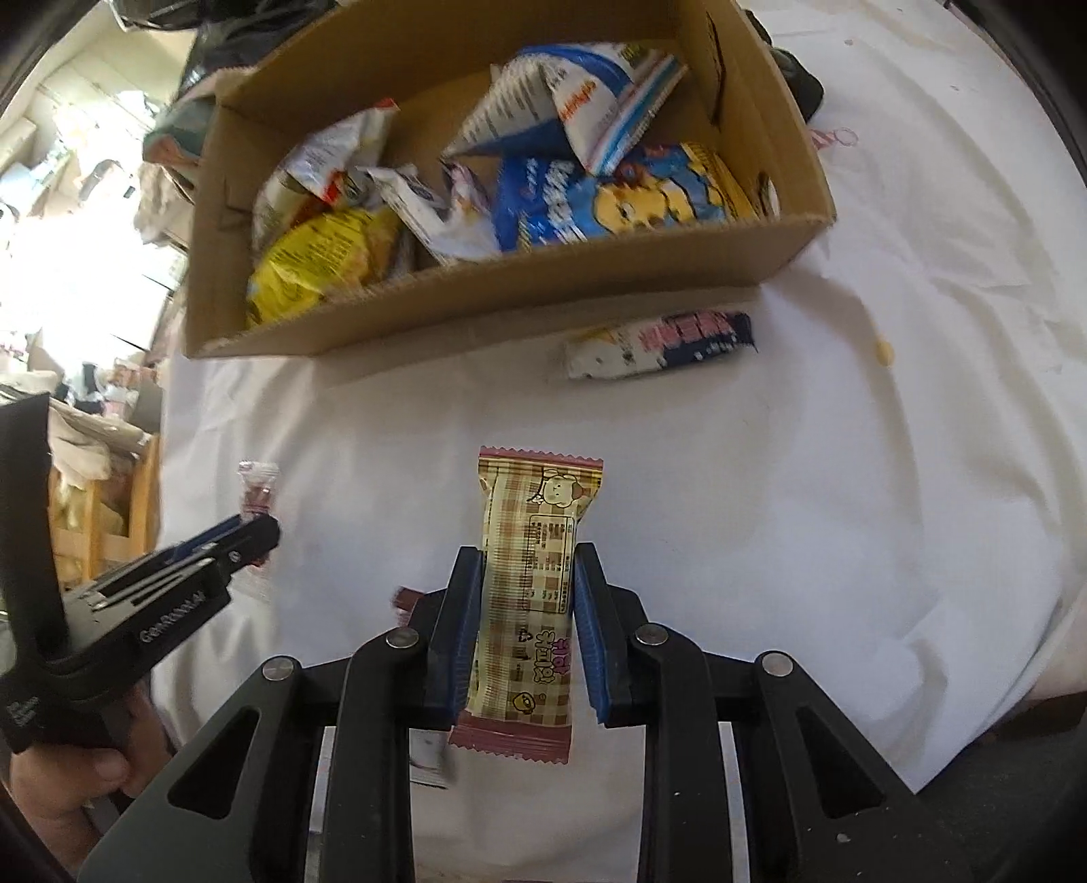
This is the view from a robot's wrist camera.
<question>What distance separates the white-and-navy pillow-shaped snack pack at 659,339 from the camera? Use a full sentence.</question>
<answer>The camera is separated from the white-and-navy pillow-shaped snack pack at 659,339 by 161 millimeters.</answer>
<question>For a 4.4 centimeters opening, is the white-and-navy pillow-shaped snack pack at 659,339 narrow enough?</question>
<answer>yes</answer>
